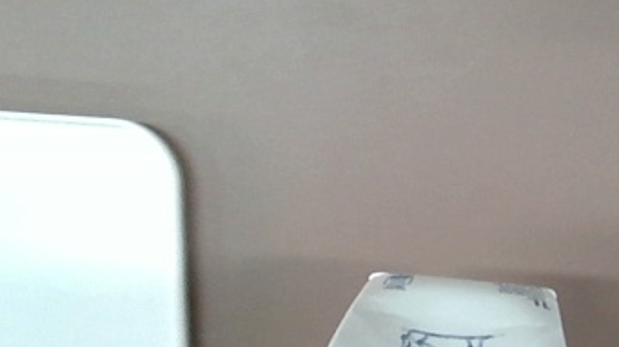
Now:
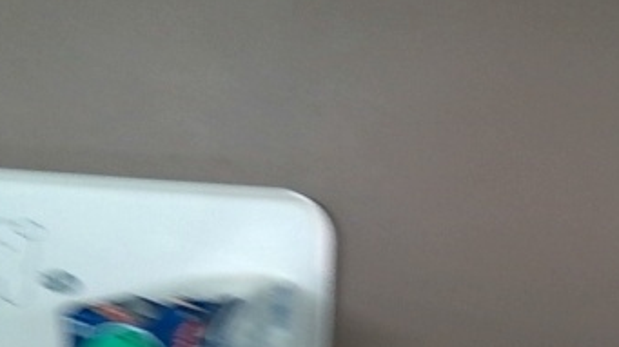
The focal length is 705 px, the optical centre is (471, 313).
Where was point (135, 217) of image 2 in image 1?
out of view
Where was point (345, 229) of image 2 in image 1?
[196, 169]
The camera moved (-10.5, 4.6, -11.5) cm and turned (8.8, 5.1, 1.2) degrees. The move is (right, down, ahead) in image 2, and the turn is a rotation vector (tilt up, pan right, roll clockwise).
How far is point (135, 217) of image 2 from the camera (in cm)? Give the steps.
In image 1: out of view, so can't triangulate
Estimated depth ≈ 51.4 cm
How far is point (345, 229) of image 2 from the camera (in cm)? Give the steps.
In image 1: (196, 169)
Lens distortion: small
Without the rotation = (196, 169) rotated by (-8.8, -5.1, -1.2) degrees = (125, 282)
Shift in x = 125 − 345 = -220 px
Pixels from centre = 125 − 471 = -346 px
Depth = (focal length × move right − pixels from centre × move ahead) / shift = (705 × (-10.5) − (-346) × (-11.5)) / (-220) = (-7402.5 − 3979) / (-220) = -11381.5 / (-220) = 51.7 cm
